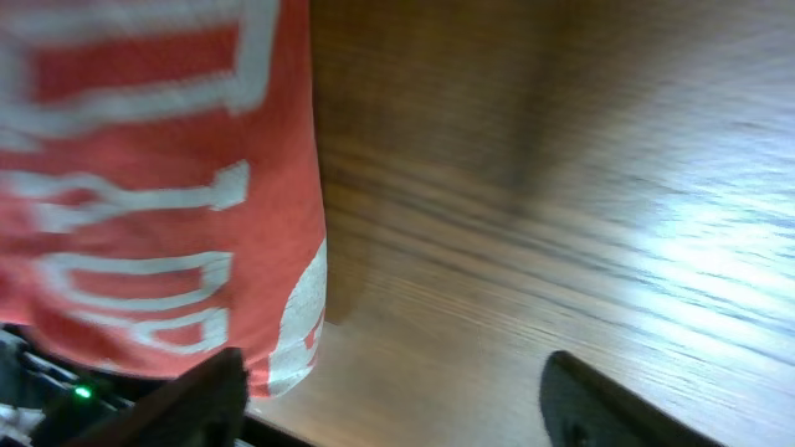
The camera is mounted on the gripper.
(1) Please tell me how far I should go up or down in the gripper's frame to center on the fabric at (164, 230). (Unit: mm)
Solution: The up/down offset of the fabric at (164, 230) from the tool axis, in gripper coordinates, is 27 millimeters up.
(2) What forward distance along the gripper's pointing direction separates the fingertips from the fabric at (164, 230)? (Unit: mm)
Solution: Moving straight along its axis, the tool tip reaches the level of the fabric at (164, 230) after 18 millimeters.
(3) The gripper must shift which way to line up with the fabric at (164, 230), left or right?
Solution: For alignment with the fabric at (164, 230), the direction of travel is left.
